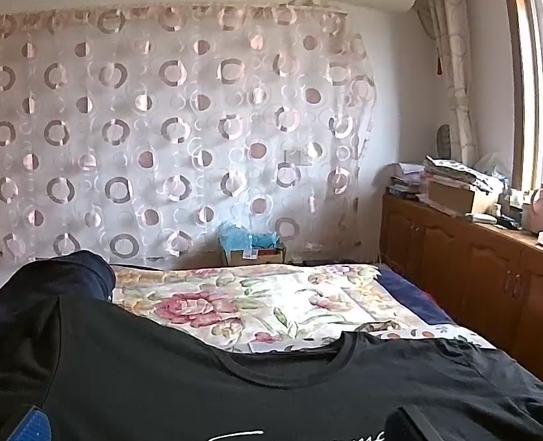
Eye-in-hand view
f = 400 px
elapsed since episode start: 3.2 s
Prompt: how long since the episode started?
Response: 3.2 s have elapsed since the episode started.

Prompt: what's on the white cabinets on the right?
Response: The cabinets are brown wood, not white, and they have a box, stacked papers and other clutter on top.

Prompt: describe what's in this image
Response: A bedroom with a bed partly covered by black fabric with white lettering, a sheer circle-patterned curtain behind it, and wooden cabinets with clutter on top along the right side.

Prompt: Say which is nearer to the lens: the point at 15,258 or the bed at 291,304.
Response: the bed at 291,304

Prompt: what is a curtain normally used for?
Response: It's used to block light or give privacy, usually over a window.

